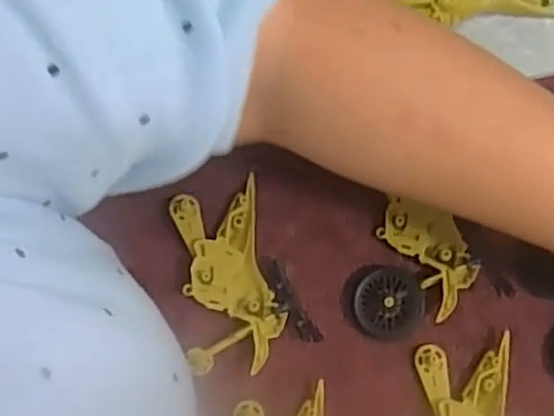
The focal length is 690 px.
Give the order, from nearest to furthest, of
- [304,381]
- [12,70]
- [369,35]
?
[12,70] < [369,35] < [304,381]

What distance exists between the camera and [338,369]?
0.371 m

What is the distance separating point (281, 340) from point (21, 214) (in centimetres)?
16.1

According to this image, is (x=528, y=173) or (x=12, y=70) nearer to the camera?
(x=12, y=70)

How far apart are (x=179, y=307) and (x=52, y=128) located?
0.160 meters

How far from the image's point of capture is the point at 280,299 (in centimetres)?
37.5

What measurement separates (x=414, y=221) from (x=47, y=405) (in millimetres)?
218

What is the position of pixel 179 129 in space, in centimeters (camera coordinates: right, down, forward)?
(-3.8, -3.1, 26.9)

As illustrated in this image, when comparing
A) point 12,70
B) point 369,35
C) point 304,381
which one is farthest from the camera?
point 304,381

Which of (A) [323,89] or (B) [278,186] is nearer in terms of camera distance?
(A) [323,89]

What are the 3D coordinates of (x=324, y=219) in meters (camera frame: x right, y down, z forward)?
(0.027, 0.007, 0.392)

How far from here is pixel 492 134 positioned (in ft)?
0.901

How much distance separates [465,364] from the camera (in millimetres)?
375

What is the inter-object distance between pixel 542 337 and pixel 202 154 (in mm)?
214

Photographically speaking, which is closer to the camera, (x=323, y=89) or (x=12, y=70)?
(x=12, y=70)

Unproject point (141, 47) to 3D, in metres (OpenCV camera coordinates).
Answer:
(-0.047, -0.056, 0.242)

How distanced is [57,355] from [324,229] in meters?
0.178

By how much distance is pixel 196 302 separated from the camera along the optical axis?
1.226ft

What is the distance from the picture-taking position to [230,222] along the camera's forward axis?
388 millimetres

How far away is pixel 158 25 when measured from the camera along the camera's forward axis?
0.802 ft

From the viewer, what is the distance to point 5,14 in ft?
0.708

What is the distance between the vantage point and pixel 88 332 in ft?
0.903

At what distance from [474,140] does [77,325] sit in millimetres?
173
